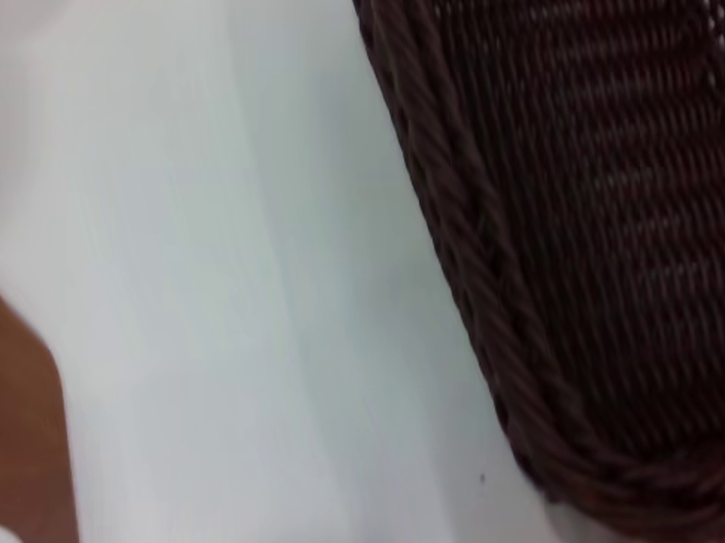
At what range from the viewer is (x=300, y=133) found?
364 millimetres

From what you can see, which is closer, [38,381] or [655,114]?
[655,114]

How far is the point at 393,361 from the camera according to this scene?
326 millimetres

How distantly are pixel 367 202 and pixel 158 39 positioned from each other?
0.11 meters

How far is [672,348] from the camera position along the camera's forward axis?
33.6 centimetres

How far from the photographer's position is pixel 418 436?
31.6 cm

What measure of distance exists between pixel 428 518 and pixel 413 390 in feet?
0.14

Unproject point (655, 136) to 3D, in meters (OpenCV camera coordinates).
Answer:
(0.121, -0.056, 0.373)

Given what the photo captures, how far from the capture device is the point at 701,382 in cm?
33.2

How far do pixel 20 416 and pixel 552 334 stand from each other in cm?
89.6

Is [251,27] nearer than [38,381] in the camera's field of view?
Yes

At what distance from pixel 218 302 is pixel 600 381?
0.463ft

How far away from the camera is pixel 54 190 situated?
0.34 meters

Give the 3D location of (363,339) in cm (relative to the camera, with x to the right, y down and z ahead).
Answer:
(0.0, 2.5, 32.9)

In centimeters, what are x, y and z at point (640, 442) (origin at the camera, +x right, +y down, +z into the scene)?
(9.7, 6.0, 32.1)

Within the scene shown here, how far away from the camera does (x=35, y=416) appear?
3.545 feet

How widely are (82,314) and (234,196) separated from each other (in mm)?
72

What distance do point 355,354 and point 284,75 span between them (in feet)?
0.41

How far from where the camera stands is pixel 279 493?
0.30 m

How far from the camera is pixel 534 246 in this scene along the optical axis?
347 millimetres
